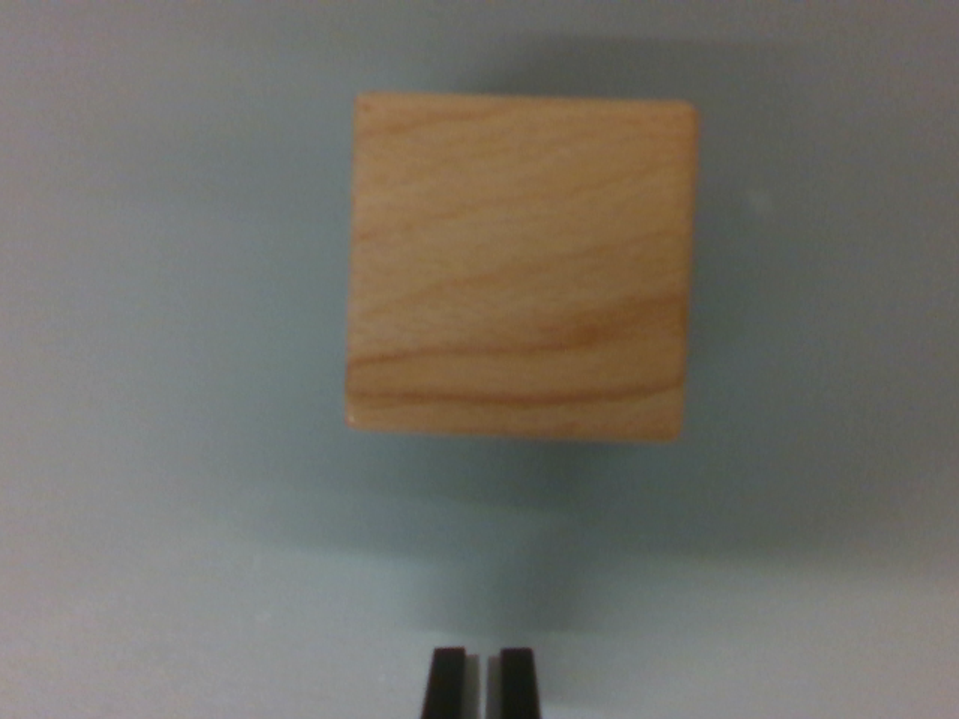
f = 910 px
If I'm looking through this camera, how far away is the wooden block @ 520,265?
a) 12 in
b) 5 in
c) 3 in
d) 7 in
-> b) 5 in
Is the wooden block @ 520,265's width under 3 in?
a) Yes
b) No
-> a) Yes
